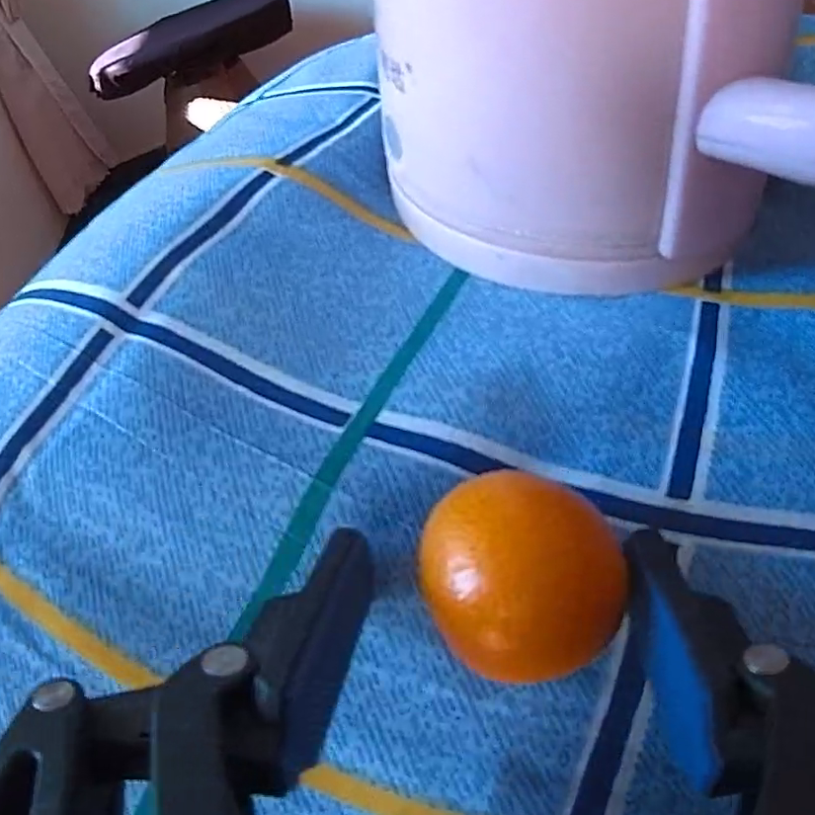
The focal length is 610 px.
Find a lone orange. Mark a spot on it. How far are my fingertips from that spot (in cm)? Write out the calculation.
Where the fingertips would meet: at (492, 549), depth ~ 13.1 cm
Lone orange: at (524, 574), depth ~ 9.5 cm
Ahead = object depth - fingertip depth = 9.5 - 13.1 = -3.6 cm
Right of the fingertips ~ 0.5 cm
Down from the fingertips ~ -0.5 cm
Straight-line distance = sqrt(ahead**2 + right**2 + down**2) = sqrt((-3.6)**2 + 0.5**2 + (-0.5)**2) = 3.7 cm
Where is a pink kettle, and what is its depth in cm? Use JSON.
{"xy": [591, 4], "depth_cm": 11.3}
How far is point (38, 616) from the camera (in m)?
0.098
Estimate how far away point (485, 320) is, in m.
0.172
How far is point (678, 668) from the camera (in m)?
0.080
